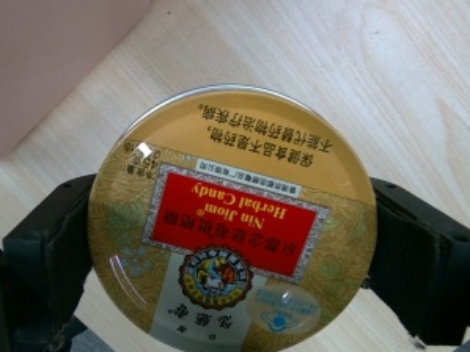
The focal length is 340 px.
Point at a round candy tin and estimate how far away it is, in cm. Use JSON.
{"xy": [233, 205], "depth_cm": 7.0}
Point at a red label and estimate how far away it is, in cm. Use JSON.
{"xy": [211, 214], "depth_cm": 7.0}
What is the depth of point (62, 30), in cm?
11.9
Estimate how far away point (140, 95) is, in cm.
19.7
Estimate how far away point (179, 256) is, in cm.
7.3
